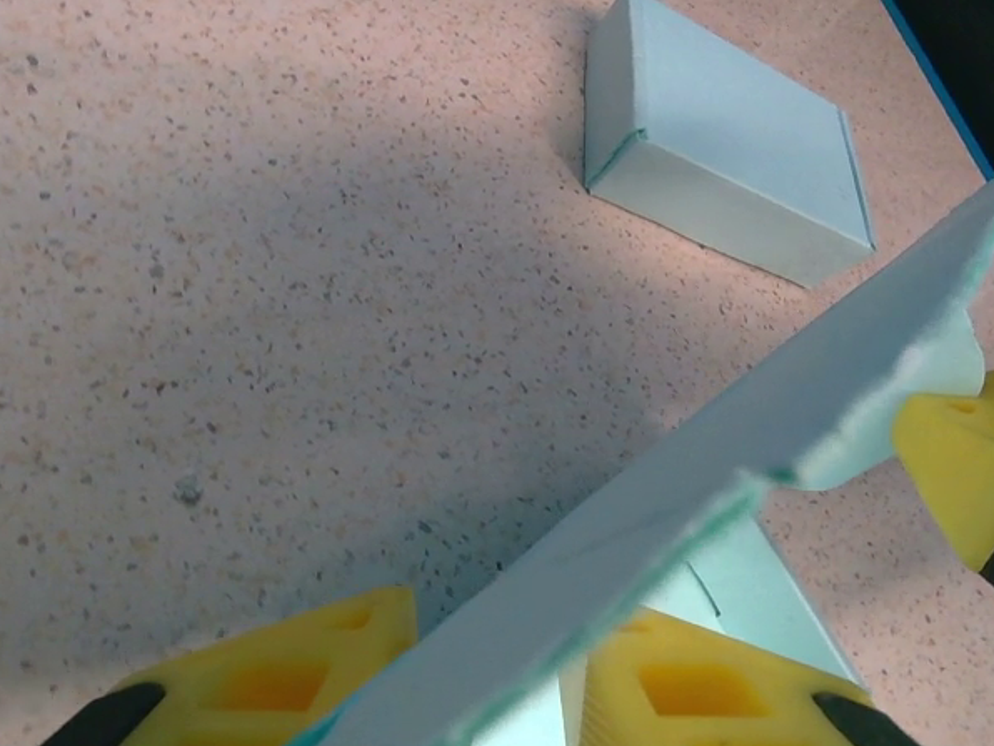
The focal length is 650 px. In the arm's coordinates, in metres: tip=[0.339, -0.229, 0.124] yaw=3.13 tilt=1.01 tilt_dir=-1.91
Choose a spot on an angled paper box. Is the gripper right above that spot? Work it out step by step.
Angled paper box: at (706, 142)
Spot straight below the gripper: (307, 659)
Offset right in the picture ≈ 0.141 m
Offset up in the picture ≈ 0.221 m
Picture right, in the arm's axes = (cos(yaw), sin(yaw)) = (cos(3.13), sin(3.13)) = (-1.000, 0.012)
Picture up, in the arm's axes = (-sin(yaw), cos(yaw)) = (-0.012, -1.000)
Move = offset right · picture right + offset up · picture up = 0.141 · (-1.000, 0.012) + 0.221 · (-0.012, -1.000) = (-0.144, -0.219) m
New position = tip + move = (0.339, -0.229) + (-0.144, -0.219) = (0.195, -0.448) m
Distance to move = √((-0.144)² + (-0.219)²) = 0.262 m
Lined up (within 0.02 m)? 0.262 ≥ 0.02, so no
